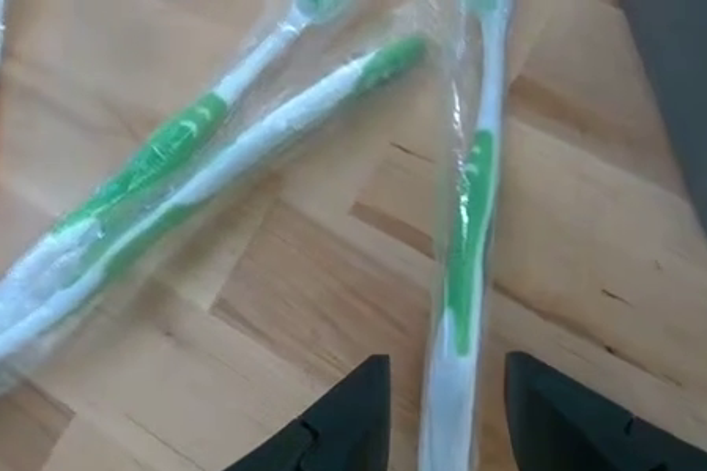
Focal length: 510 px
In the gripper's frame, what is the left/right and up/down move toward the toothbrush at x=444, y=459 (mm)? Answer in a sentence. The horizontal and vertical correction to target the toothbrush at x=444, y=459 is 1 mm left and 28 mm down.
